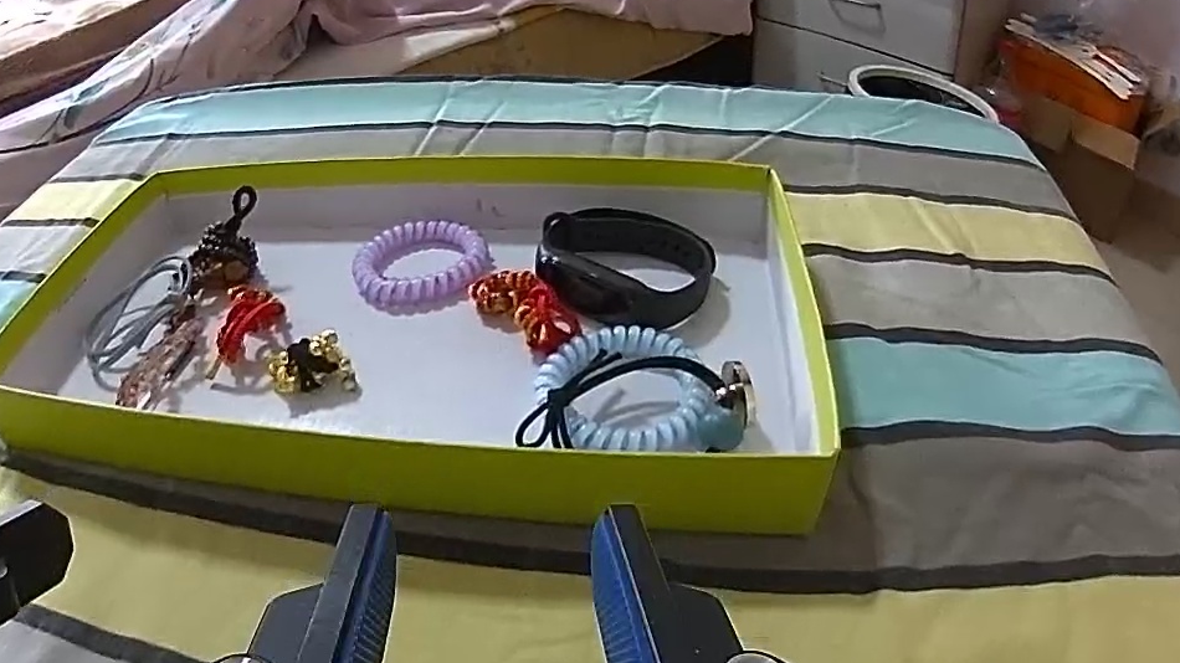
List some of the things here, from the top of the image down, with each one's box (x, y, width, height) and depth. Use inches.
black wristband: [537, 207, 180, 122]; 10.1 in
purple coil hair tie: [352, 220, 140, 90]; 11.1 in
light blue coil bracelet: [515, 327, 234, 125]; 8.4 in

